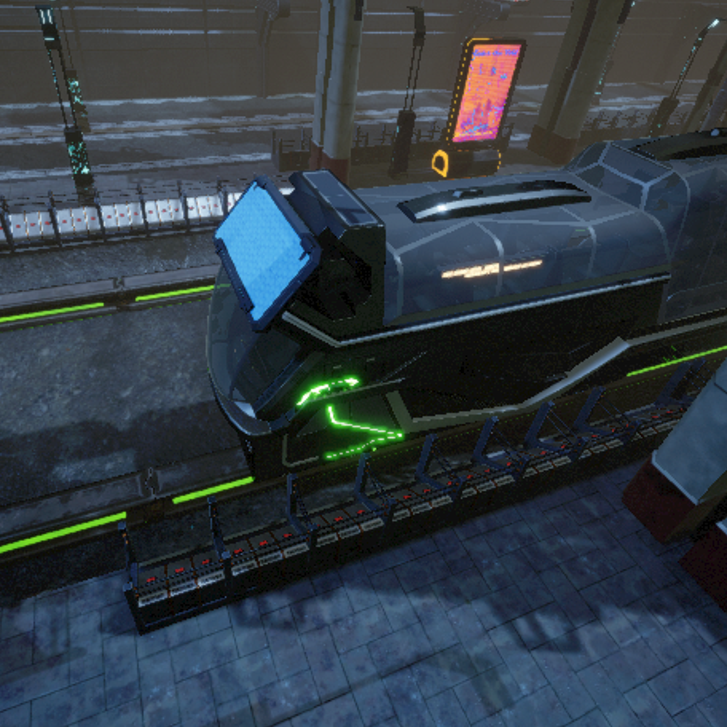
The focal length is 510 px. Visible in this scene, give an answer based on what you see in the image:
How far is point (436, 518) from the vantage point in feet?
27.9

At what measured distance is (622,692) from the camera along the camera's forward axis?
743 cm

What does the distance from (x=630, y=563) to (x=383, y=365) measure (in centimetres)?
514

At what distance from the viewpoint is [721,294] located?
12.2 metres

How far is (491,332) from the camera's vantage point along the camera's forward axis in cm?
826

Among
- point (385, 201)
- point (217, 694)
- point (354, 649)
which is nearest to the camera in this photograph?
point (217, 694)

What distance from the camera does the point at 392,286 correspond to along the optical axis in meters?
9.22

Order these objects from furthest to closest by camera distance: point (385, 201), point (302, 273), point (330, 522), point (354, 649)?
point (385, 201), point (330, 522), point (354, 649), point (302, 273)

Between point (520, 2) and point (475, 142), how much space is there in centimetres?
1536

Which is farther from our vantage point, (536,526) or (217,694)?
(536,526)

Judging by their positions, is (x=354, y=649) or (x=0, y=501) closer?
(x=354, y=649)

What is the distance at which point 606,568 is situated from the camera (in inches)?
343

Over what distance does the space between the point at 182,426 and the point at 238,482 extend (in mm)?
2076

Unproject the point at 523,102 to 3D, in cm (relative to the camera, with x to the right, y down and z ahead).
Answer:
(944, -1565, 3043)

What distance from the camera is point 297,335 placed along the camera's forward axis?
257 inches

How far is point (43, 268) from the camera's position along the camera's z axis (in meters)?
13.4

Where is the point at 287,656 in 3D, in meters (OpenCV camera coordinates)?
(-1.05, 3.87, 7.05)

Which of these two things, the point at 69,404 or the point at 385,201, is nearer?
the point at 385,201

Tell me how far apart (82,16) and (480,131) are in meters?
19.5

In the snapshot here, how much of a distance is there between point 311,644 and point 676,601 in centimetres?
555

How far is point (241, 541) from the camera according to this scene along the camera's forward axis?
7744mm

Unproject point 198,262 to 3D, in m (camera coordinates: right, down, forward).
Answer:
(-5.12, -3.14, 15.09)

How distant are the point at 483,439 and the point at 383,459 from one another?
7.99ft
